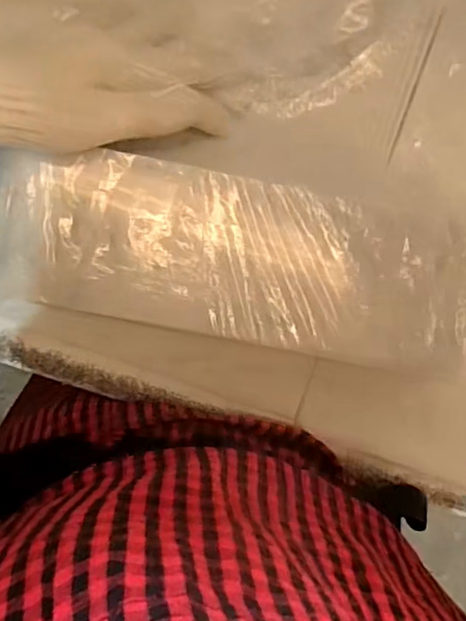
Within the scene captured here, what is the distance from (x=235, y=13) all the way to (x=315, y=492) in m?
0.31

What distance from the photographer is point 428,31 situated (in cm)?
40.6

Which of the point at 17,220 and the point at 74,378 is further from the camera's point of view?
the point at 74,378

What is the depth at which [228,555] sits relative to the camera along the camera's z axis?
193mm

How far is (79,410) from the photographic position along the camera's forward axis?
399 millimetres

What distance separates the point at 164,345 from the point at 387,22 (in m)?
0.27

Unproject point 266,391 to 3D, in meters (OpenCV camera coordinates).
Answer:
(0.023, 0.057, 0.409)

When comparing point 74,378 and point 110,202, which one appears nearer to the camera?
point 110,202

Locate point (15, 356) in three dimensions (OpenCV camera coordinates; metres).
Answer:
(-0.154, 0.033, 0.410)

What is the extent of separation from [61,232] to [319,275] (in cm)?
16.1

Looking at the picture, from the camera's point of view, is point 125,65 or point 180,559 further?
point 125,65

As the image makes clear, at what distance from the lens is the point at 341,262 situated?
36.8 cm

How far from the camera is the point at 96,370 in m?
0.41

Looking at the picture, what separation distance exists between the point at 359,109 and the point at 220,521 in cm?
30.1

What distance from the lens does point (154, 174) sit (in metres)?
0.36

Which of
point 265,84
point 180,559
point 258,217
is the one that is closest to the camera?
point 180,559

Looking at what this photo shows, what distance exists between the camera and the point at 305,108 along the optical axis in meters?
0.40

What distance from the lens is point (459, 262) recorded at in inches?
14.74

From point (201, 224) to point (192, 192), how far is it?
0.02 meters

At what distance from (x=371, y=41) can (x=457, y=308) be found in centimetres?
18.9

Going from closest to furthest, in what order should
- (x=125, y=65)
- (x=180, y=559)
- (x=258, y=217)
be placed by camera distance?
(x=180, y=559)
(x=125, y=65)
(x=258, y=217)

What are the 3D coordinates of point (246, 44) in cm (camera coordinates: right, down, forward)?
(0.9, -17.9, 40.0)

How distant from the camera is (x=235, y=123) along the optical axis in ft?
1.31
